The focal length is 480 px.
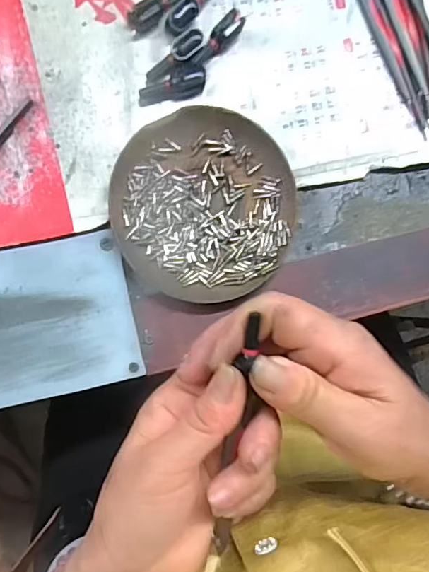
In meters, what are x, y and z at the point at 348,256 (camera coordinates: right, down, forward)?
(0.091, -0.019, 0.333)

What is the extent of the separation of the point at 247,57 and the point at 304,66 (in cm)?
3.9

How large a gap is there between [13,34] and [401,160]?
26.1cm

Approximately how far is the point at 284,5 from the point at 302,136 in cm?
8.6

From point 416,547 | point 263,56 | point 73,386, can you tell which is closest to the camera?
point 416,547

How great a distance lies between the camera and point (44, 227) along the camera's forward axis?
302mm

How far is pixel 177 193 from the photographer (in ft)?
1.017

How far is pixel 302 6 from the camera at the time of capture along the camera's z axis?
33.4 cm

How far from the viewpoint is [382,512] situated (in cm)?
24.2

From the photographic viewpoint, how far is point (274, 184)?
0.315 m

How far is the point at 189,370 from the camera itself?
0.754 feet

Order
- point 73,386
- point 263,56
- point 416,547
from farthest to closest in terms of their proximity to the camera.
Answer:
point 263,56 > point 73,386 > point 416,547

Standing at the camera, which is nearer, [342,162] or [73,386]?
[73,386]

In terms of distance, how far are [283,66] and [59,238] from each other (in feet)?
0.602

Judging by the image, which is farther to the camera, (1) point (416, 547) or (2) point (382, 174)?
(2) point (382, 174)

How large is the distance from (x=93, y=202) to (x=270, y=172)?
114 mm

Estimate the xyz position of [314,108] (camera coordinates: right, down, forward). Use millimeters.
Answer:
(67, -117, 333)

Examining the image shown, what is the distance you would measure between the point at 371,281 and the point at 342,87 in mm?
131

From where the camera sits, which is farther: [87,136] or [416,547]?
[87,136]

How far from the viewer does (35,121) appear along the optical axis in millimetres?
307

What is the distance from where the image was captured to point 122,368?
30.0 cm

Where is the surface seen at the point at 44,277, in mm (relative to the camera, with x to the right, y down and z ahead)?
(-104, -5, 297)

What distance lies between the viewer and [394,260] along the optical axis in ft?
1.109
